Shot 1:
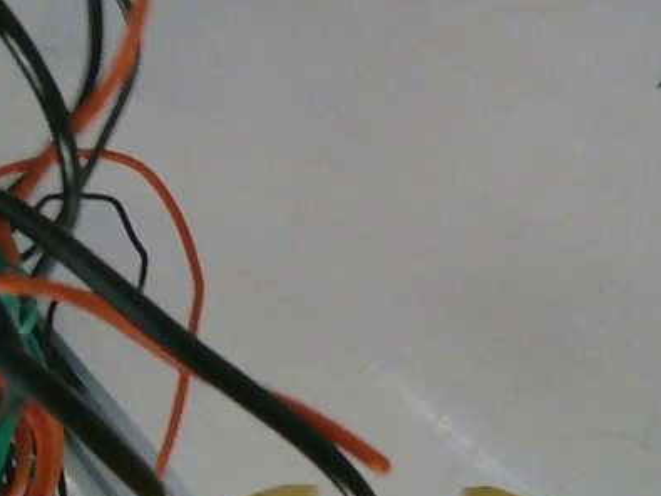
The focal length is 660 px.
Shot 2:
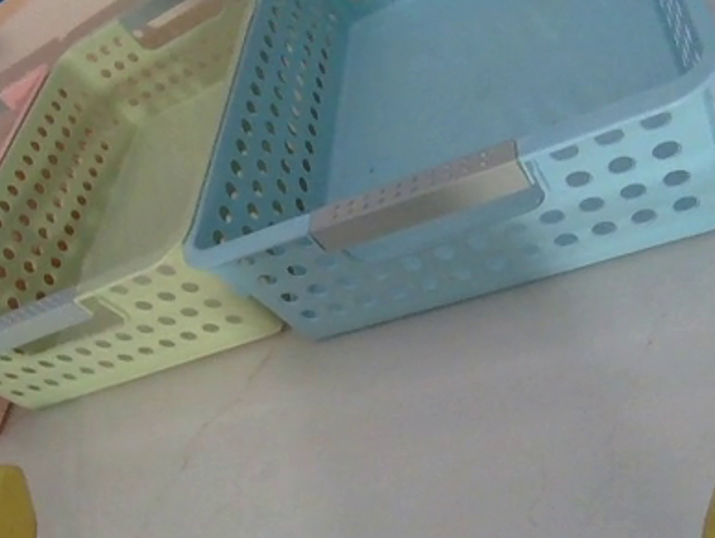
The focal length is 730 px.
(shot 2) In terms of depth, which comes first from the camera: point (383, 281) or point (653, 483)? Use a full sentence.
For point (383, 281) versus point (653, 483), closer to the camera is point (653, 483).

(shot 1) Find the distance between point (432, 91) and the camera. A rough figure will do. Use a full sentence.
Point (432, 91) is at a depth of 25 centimeters.

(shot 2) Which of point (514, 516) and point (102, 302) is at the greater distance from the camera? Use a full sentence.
Of point (514, 516) and point (102, 302), the one sitting further away is point (102, 302).

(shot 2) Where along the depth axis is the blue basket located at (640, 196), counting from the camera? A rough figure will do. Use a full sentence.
The estimated depth of the blue basket located at (640, 196) from the camera is 25 centimeters.

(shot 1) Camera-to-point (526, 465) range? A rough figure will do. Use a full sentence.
The camera's distance to point (526, 465) comes out to 22 centimeters.

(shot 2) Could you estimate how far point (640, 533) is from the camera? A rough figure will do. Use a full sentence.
The camera's distance to point (640, 533) comes out to 22 centimeters.

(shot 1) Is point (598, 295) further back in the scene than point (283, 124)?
no

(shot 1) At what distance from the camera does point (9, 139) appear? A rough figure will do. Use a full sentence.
The z-distance from the camera to point (9, 139) is 45 centimeters.

